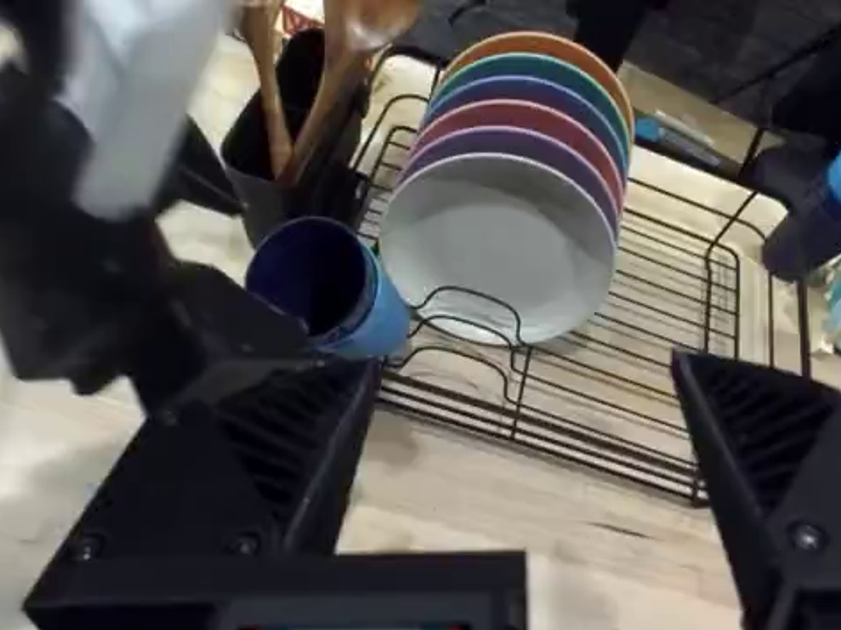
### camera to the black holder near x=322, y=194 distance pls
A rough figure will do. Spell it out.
forty-seven centimetres

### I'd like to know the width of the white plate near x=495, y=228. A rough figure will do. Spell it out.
seventeen centimetres

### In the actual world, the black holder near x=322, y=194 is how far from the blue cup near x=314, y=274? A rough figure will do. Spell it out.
seven centimetres

